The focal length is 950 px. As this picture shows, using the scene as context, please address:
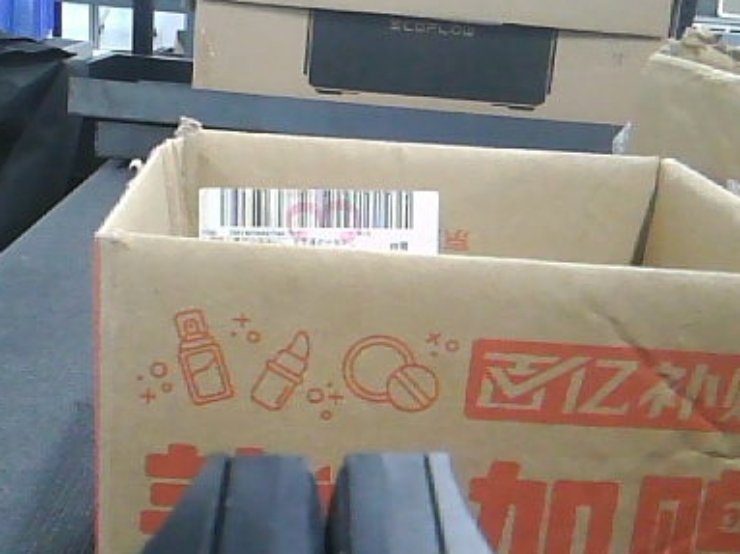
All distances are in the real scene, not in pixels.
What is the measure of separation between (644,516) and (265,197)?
0.161m

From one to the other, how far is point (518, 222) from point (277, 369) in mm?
167

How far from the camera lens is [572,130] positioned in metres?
0.939

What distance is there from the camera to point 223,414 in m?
0.238

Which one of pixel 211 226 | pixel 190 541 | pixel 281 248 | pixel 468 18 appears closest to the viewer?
pixel 190 541

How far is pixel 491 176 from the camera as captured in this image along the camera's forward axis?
37.0 centimetres

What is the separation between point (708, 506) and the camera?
25.0cm

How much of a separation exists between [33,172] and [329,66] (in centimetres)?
37.6

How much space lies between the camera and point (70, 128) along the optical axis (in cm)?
106.3

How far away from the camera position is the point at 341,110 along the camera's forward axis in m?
0.913

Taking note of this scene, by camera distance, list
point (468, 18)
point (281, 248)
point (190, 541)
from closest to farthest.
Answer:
point (190, 541), point (281, 248), point (468, 18)

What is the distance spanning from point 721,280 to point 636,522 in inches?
2.58

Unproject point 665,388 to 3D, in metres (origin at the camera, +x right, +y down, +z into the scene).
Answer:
(0.072, 0.027, 0.240)

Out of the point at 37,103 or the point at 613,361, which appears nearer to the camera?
the point at 613,361

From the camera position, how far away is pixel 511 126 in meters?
0.927

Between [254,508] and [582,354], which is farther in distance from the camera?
[582,354]

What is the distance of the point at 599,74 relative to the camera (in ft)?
3.095

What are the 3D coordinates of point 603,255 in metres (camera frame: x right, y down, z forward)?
(0.090, -0.008, 0.378)

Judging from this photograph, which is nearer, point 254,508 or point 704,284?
point 254,508

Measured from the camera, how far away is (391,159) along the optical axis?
0.366 metres

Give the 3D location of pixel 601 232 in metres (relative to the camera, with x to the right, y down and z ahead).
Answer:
(0.089, -0.017, 0.375)

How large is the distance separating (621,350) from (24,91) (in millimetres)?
948

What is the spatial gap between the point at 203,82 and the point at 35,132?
259mm
